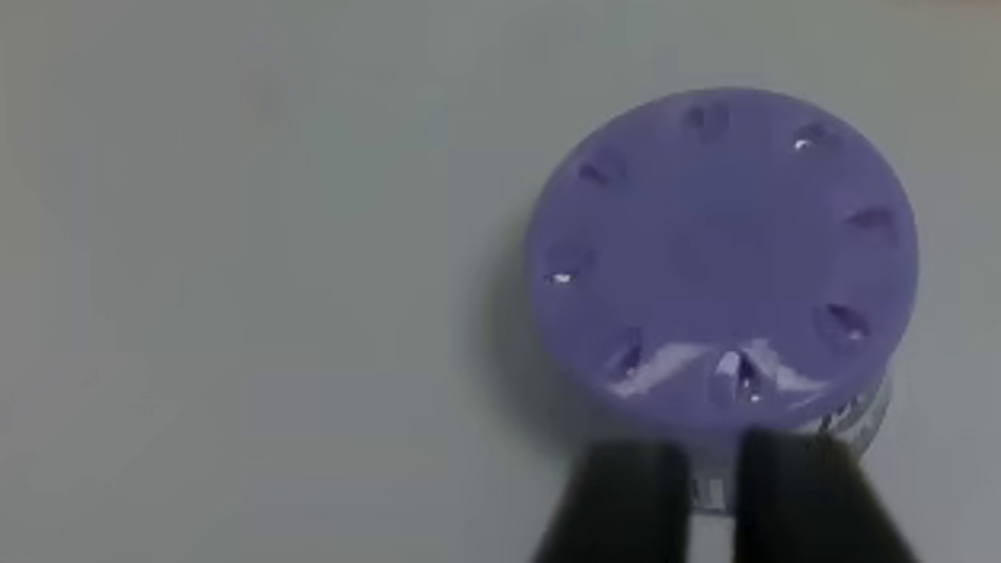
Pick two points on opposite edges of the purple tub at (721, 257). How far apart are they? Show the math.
True size ~ 7.3 cm
Edges: (555, 369), (909, 204)
Apparent size = sqrt((909 - 555)**2 + (369 - 204)**2) = 391 px
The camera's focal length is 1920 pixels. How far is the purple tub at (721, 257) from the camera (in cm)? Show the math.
Distance = focal length * true size / apparent size = 1920 * 7.3 / 391 = 35.8 cm
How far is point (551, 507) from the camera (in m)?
0.385
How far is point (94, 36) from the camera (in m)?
0.469
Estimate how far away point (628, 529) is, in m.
0.102
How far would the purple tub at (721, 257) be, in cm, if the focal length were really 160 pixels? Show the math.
Distance = focal length * true size / apparent size = 160 * 7.3 / 391 = 3.0 cm
